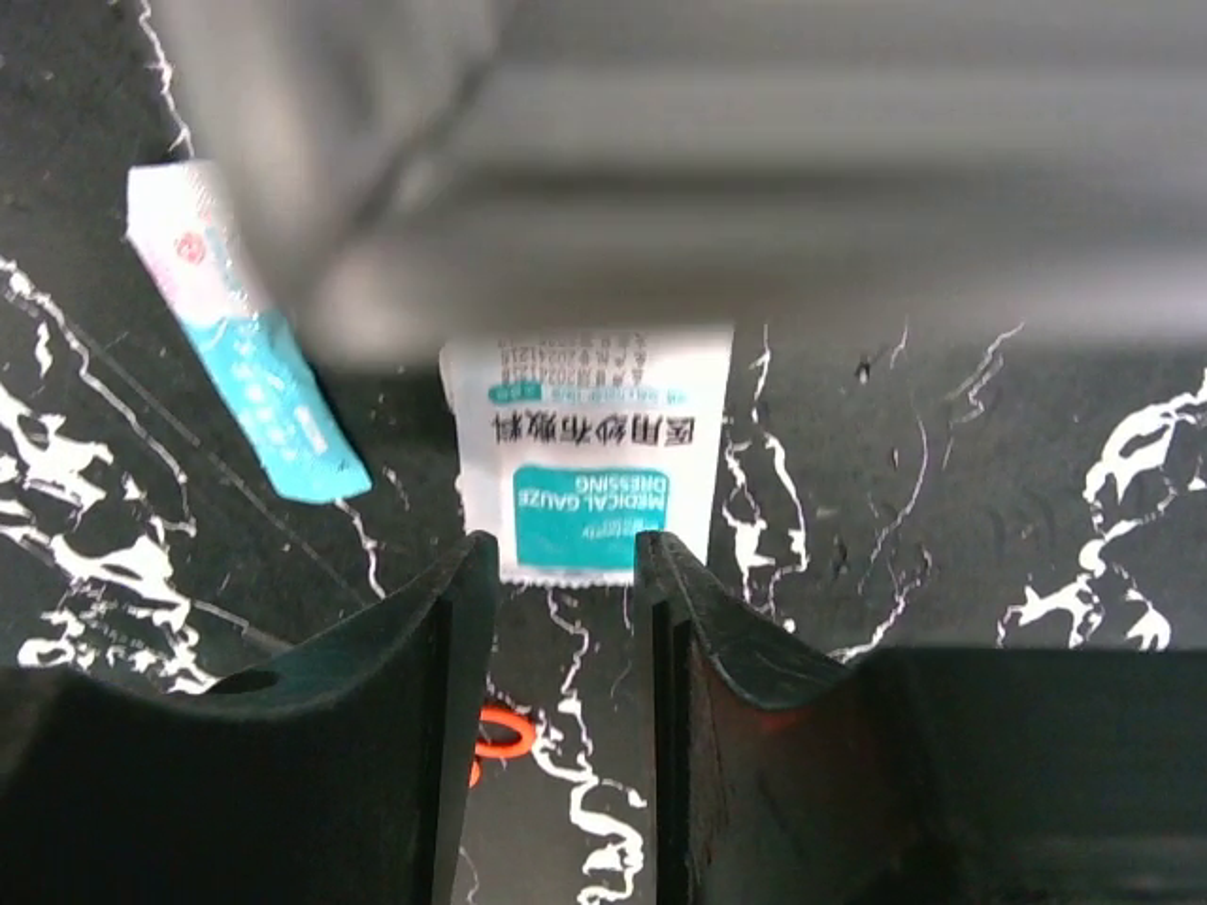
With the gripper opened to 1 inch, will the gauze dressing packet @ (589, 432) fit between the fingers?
No.

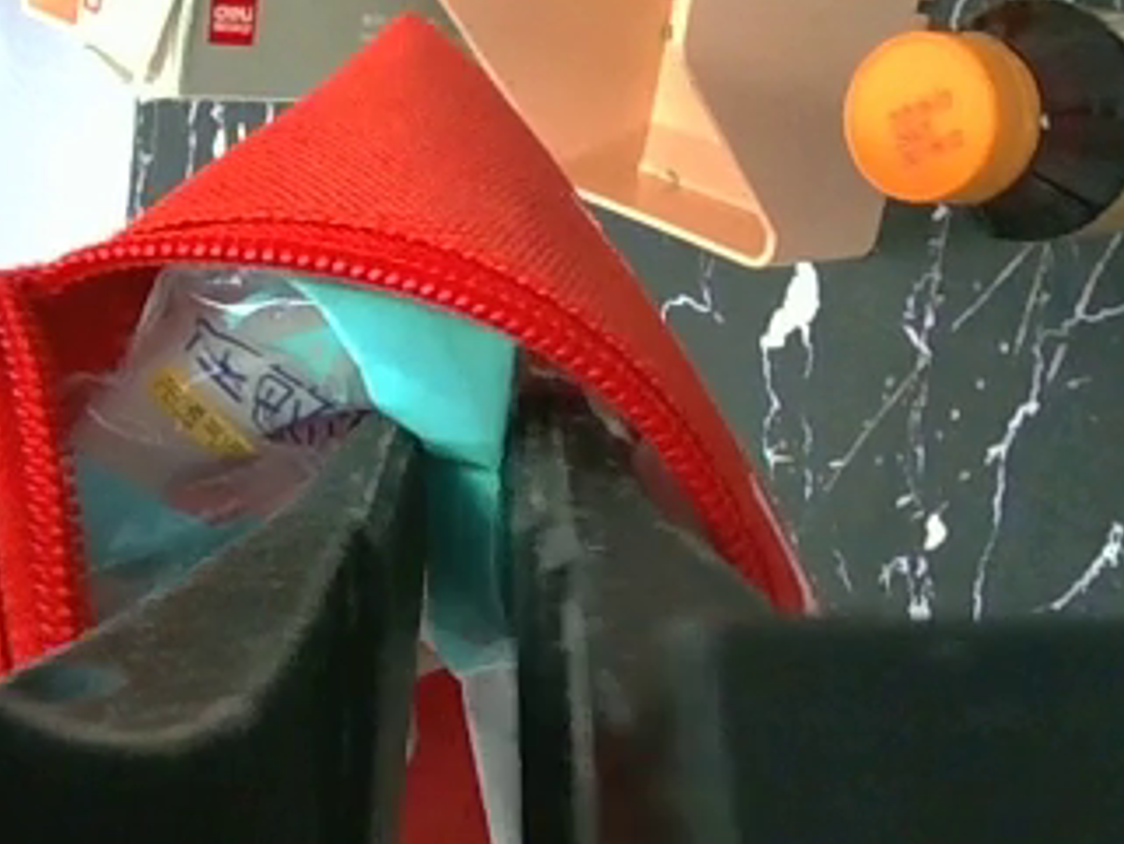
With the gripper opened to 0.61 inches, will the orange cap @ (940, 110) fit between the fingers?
No.

